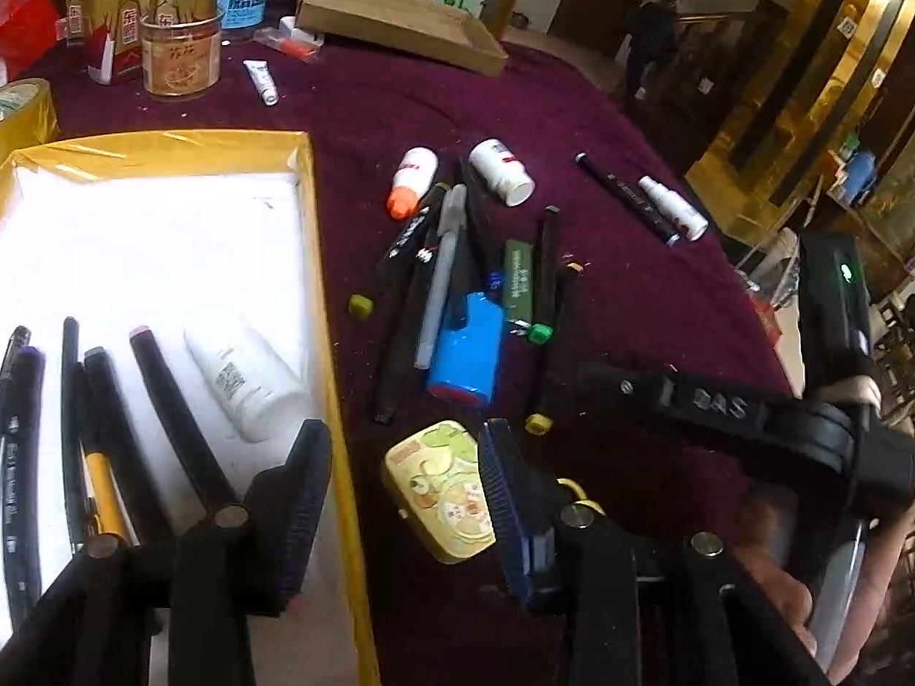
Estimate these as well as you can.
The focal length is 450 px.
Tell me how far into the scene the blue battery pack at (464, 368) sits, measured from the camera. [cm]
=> 23.4 centimeters
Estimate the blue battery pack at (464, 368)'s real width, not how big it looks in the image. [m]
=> 0.036 meters
